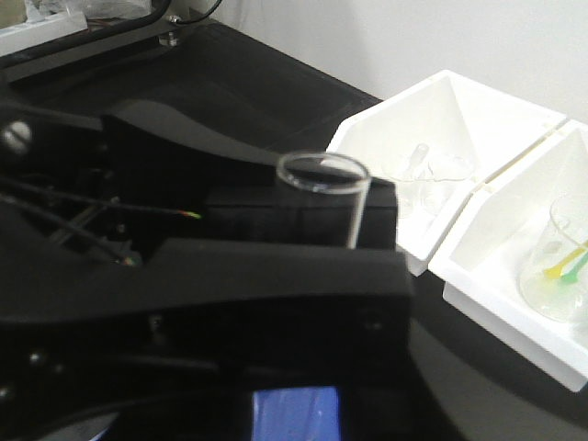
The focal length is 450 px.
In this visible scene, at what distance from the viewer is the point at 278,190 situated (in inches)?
4.01

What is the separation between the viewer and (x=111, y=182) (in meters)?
0.128

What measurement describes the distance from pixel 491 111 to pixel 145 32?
0.635 meters

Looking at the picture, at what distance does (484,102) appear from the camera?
0.553 metres

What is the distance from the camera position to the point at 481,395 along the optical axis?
73mm

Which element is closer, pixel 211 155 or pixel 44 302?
pixel 44 302

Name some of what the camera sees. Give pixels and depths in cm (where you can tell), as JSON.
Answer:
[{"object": "beaker", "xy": [559, 267]}, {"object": "test tube", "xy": [323, 179], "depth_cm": 10.0}]

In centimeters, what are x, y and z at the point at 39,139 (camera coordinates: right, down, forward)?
(-6.7, -1.8, 12.1)

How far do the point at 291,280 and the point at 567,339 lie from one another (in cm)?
35.1

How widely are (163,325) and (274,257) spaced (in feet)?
0.067

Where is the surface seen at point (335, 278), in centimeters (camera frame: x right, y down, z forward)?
(0.6, 1.1, 7.2)

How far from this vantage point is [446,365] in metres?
0.081

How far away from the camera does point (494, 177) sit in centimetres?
42.3

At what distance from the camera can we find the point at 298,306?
6.9 centimetres

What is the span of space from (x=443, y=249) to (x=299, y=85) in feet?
1.576

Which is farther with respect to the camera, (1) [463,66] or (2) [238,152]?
(1) [463,66]

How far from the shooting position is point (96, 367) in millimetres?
69
